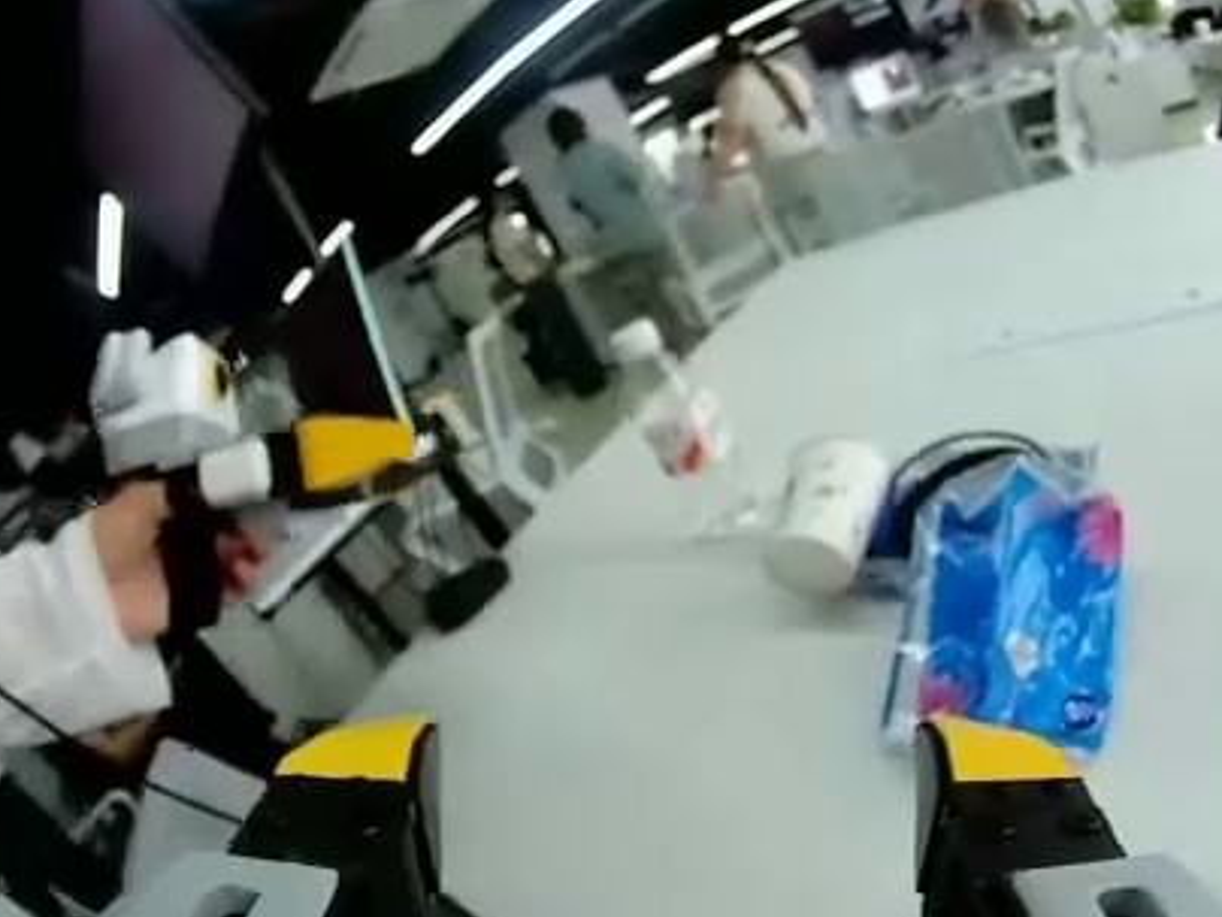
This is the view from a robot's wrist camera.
**Question:** The cup at x=842, y=479 width (cm)?
**Answer:** 5.1

**Question:** depth check: the blue pack at x=1008, y=640 vs the cup at x=842, y=479, which is farther
**Answer:** cup

**Question:** Give me the longest visible dimension of the cup at x=842, y=479. Report lengths in cm.
**Answer:** 9.6

**Question:** Straight-line distance, the cup at x=842, y=479 to the blue pack at x=1008, y=640 (cm)?
**Answer:** 14.8

